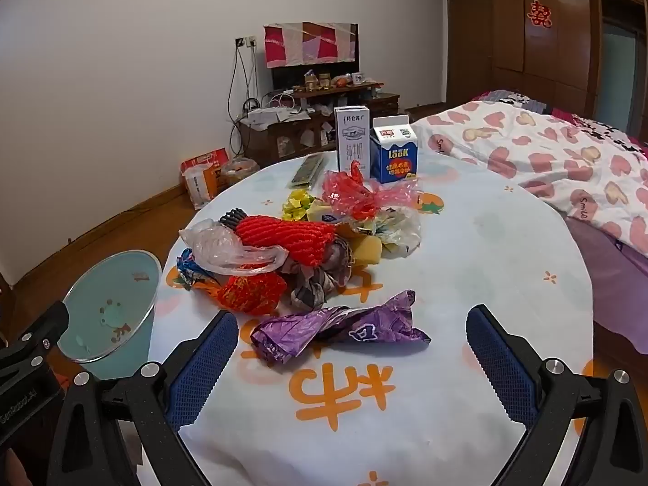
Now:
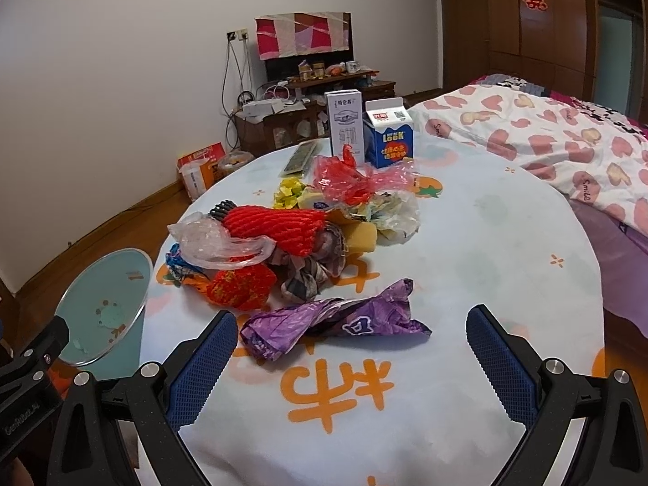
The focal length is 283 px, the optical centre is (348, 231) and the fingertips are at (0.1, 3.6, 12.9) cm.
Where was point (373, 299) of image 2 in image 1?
[377, 308]
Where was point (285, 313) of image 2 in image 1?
[296, 319]
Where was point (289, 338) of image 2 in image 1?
[299, 342]
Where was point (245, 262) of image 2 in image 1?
[258, 269]
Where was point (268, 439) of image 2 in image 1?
[277, 436]
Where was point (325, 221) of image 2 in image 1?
[334, 234]
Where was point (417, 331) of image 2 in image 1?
[417, 339]
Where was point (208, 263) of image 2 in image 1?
[221, 269]
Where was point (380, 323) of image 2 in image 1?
[384, 330]
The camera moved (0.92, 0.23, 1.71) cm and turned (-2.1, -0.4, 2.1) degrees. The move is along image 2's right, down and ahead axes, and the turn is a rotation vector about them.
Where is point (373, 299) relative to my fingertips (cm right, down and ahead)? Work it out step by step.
Same point in image 1: (377, 308)
Lens distortion: small
Corrected for the turn = (377, 308) rotated by (2.1, 0.4, -2.1) degrees = (381, 296)
Disparity in x = 381 - 373 = 8 px, too small to triangulate
Estimated depth ≈ 20.4 cm
Right of the camera = (x - centre x) * depth / focal length = (373 - 348) * 20.4 / 283 = 1.8 cm
Down from the camera = (y - centre y) * depth / focal length = (299 - 231) * 20.4 / 283 = 4.9 cm
From the fingertips = (right, down, depth) - fingertips = (1.8, 4.9, 20.4) - (0.1, 3.6, 12.9) = (1.7, 1.3, 7.5) cm
Between the fingers? no
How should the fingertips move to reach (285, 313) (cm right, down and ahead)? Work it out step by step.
Same point in image 1: (296, 319)
Lens distortion: small
Corrected for the turn = (296, 319) rotated by (2.1, 0.4, -2.1) degrees = (302, 309)
Disparity in x = 302 - 285 = 17 px
Pixels from centre = 302 - 348 = -46 px
Depth = (focal length * move right - pixels from centre * move ahead) / disparity = (283 * 0.92 - (-46) * 1.71) / 17 = (260.36 - (-78.66)) / 17 = 339.02 / 17 = 19.9 cm
Right of the camera ≈ -4.6 cm
Down from the camera ≈ 6.1 cm
From the fingertips = (right, down, depth) - fingertips = (-4.6, 6.1, 19.9) - (0.1, 3.6, 12.9) = (-4.7, 2.5, 7.0) cm
Between the fingers? no
